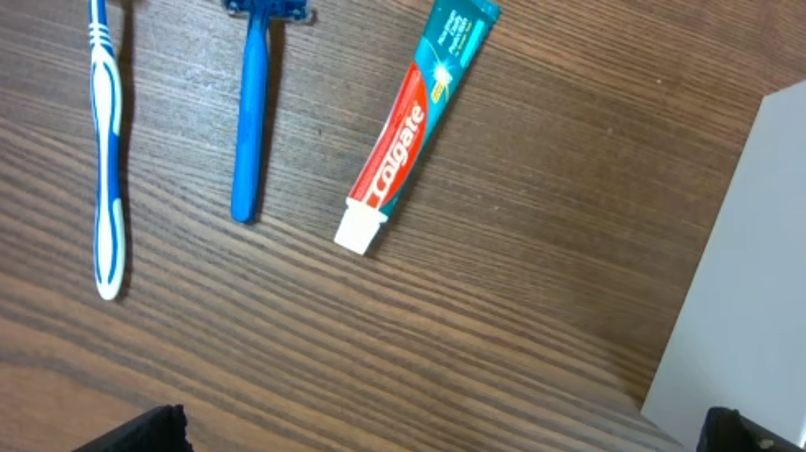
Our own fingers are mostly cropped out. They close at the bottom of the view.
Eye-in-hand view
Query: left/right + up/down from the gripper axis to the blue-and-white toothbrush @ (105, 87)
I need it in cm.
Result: Shift 16.1 cm left and 3.0 cm up.
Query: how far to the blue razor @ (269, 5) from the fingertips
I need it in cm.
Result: Approximately 23.4 cm.
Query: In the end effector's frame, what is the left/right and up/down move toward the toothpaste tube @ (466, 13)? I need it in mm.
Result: Go 10 mm right and 60 mm up.
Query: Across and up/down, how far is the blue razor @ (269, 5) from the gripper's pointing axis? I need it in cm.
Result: It's 8.5 cm left and 6.4 cm up.
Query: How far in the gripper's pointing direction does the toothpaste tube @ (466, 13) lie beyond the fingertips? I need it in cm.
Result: Still 21.5 cm.
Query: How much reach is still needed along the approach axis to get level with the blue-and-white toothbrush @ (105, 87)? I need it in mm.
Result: Approx. 185 mm.
